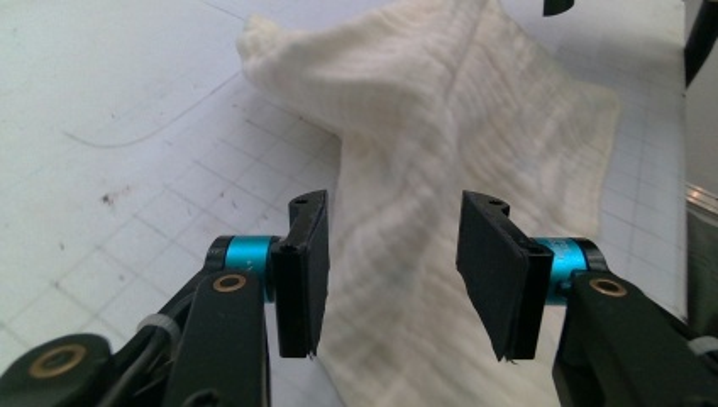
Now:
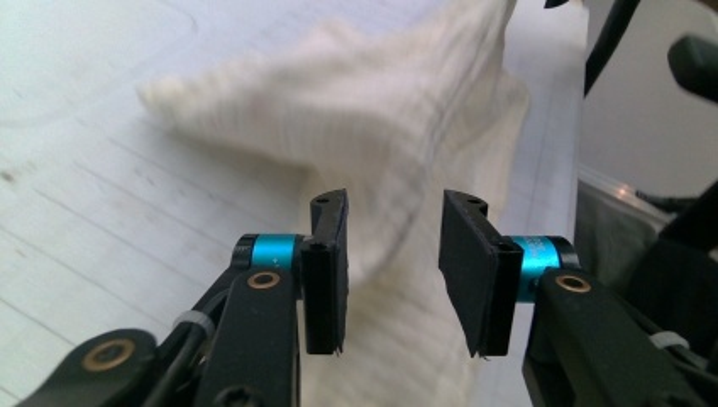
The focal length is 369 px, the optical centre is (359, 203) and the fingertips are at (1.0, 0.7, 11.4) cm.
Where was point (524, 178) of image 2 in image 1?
[622, 202]
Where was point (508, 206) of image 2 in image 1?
[604, 232]
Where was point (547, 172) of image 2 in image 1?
[649, 195]
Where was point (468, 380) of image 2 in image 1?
out of view
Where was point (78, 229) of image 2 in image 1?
[170, 254]
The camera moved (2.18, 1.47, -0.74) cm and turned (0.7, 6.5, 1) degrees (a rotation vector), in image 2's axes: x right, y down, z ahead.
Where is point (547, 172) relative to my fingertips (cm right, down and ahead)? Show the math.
Match in image 1: (649, 195)
Lens distortion: small
Without the rotation = (649, 195) rotated by (-0.7, -6.5, -1) degrees = (586, 196)
Parallax in x = 586 − 547 = 39 px
Pixels from centre = 586 − 359 = 227 px
Depth = (focal length × move right − pixels from centre × move ahead) ÷ parallax = (369 × 2.18 − 227 × (-0.74)) ÷ 39 = (804.42 − (-167.98)) ÷ 39 = 972.4 ÷ 39 = 24.9 cm
Right of the camera = (x − centre x) × depth ÷ focal length = (547 − 359) × 24.9 ÷ 369 = 12.7 cm
Down from the camera = (y − centre y) × depth ÷ focal length = (172 − 203) × 24.9 ÷ 369 = -2.1 cm
Offset = (right, down, depth) − fingertips = (12.7, -2.1, 24.9) − (1.0, 0.7, 11.4) = (11.7, -2.8, 13.5) cm
If I closed now, would that point be between the fingertips? no
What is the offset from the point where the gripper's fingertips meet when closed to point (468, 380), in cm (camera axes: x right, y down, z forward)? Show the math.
Match in image 1: out of view, so can't triangulate
Estimated depth ≈ 15.1 cm
Right of the camera = (x − centre x) × depth ÷ focal length = (468 − 359) × 15.1 ÷ 369 = 4.5 cm
Down from the camera = (y − centre y) × depth ÷ focal length = (380 − 203) × 15.1 ÷ 369 = 7.2 cm
Offset = (right, down, depth) − fingertips = (4.5, 7.2, 15.1) − (1.0, 0.7, 11.4) = (3.5, 6.5, 3.7) cm
If I closed now, would that point be between the fingertips? no
